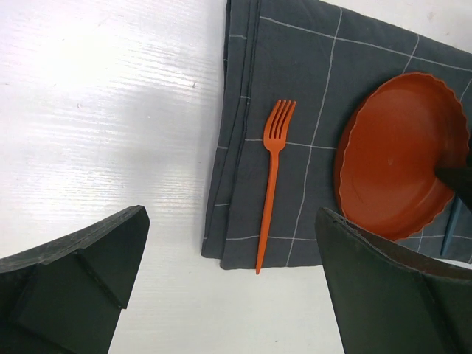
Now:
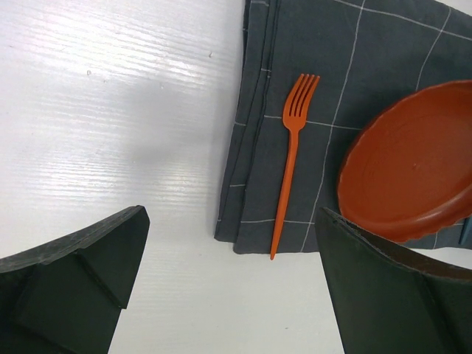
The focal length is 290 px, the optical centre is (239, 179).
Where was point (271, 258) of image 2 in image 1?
[257, 273]
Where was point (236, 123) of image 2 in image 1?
[218, 147]
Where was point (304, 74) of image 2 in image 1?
[281, 100]
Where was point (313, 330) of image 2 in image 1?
[302, 342]
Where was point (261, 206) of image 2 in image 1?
[245, 223]
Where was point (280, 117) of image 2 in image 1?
[261, 140]
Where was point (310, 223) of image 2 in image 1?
[293, 238]
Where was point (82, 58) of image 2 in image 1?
[72, 90]
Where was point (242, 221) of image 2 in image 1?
[227, 238]
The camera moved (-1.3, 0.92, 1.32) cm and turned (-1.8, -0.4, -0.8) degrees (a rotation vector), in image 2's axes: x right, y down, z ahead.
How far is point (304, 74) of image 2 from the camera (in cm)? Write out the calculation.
Same point in image 1: (281, 100)
Lens distortion: small
With the camera's turn undone = (281, 100) rotated by (1.8, 0.4, 0.8) degrees = (285, 91)
Disparity in x = 285 - 304 = -19 px
Pixels from centre = 285 - 239 = 46 px
Depth = (focal length * move right - pixels from centre * move ahead) / disparity = (290 * (-1.3) - 46 * 1.32) / (-19) = (-377 - 60.72) / (-19) = -437.72 / (-19) = 23.0 cm
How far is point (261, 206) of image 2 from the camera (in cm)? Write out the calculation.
Same point in image 1: (245, 223)
Lens distortion: small
With the camera's turn undone = (245, 223) rotated by (1.8, 0.4, 0.8) degrees = (246, 214)
Disparity in x = 246 - 261 = -15 px
Pixels from centre = 246 - 239 = 7 px
Depth = (focal length * move right - pixels from centre * move ahead) / disparity = (290 * (-1.3) - 7 * 1.32) / (-15) = (-377 - 9.24) / (-15) = -386.24 / (-15) = 25.7 cm
